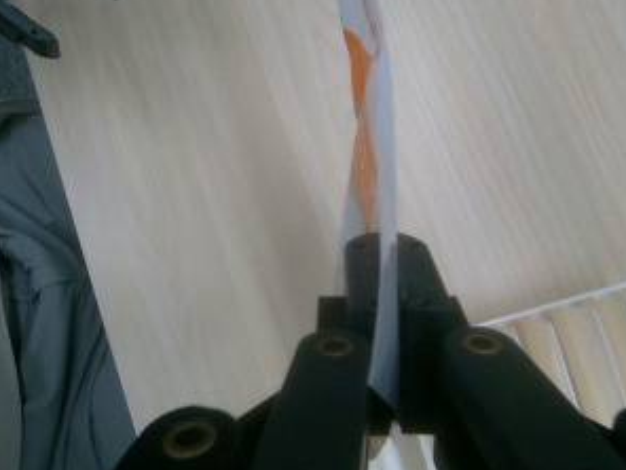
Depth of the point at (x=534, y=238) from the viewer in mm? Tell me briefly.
From the viewpoint of this photo, the point at (x=534, y=238) is 355 mm away.
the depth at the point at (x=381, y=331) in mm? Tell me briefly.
The point at (x=381, y=331) has a depth from the camera of 80 mm.
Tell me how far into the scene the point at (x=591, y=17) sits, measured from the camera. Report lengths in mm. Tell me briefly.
The point at (x=591, y=17) sits 374 mm from the camera.
